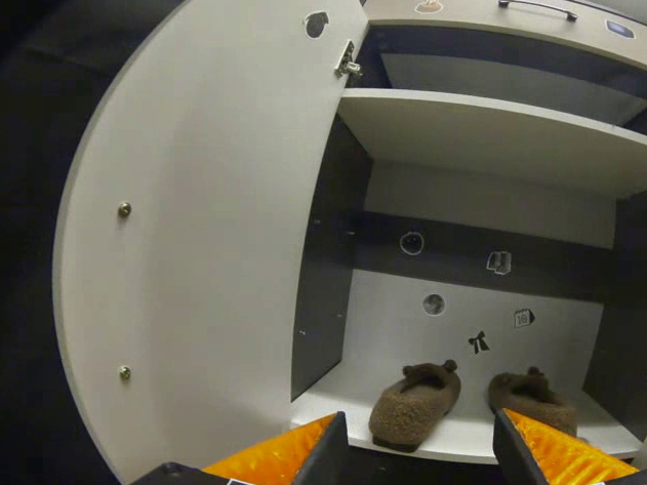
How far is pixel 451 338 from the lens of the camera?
0.52 metres

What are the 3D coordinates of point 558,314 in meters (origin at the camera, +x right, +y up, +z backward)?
(0.412, -0.143, -0.460)

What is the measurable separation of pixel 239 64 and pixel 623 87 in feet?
1.66

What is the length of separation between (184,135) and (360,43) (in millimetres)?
302

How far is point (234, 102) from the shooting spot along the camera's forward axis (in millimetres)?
205

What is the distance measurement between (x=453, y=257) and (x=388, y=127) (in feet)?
0.92

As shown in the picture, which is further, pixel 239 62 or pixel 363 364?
pixel 363 364

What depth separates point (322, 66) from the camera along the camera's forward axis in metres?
0.29

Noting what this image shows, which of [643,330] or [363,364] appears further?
[363,364]

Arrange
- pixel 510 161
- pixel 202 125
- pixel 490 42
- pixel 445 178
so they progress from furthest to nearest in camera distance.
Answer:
pixel 445 178 → pixel 510 161 → pixel 490 42 → pixel 202 125

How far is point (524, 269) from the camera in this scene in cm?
49.2

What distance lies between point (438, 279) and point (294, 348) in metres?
0.29

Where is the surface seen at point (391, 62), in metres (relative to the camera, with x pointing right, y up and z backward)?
(0.080, 0.336, -0.455)

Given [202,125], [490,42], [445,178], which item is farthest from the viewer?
[445,178]

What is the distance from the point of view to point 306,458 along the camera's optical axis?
9.9 centimetres

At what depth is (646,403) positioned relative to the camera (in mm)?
207

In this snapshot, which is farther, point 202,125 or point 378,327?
point 378,327

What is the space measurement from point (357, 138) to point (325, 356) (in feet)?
1.29

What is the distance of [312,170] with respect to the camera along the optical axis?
0.34m

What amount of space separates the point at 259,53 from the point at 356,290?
47.5 centimetres

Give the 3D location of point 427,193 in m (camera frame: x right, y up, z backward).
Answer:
(0.181, 0.103, -0.561)

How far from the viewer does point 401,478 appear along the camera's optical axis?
16.24 inches

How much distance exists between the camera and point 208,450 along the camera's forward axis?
0.21 meters
